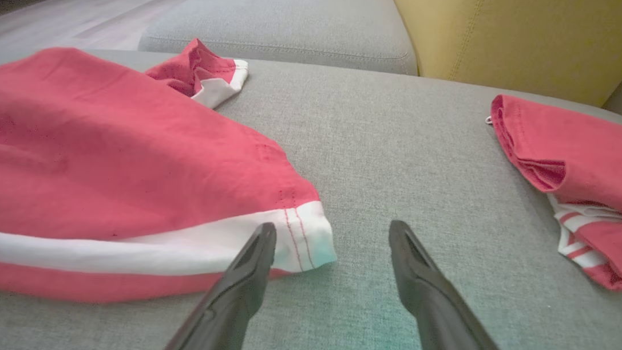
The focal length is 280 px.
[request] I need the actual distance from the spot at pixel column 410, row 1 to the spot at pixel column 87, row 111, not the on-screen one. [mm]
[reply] 860 millimeters
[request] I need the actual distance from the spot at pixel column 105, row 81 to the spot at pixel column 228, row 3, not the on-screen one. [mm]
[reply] 560 millimeters
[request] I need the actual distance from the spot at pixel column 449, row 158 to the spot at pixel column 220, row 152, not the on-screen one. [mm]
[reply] 168 millimeters
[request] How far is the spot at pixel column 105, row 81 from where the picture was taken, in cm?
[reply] 17.8 centimeters
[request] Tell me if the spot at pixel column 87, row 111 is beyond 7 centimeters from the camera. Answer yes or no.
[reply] yes
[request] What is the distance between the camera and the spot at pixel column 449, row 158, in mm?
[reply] 216 millimeters
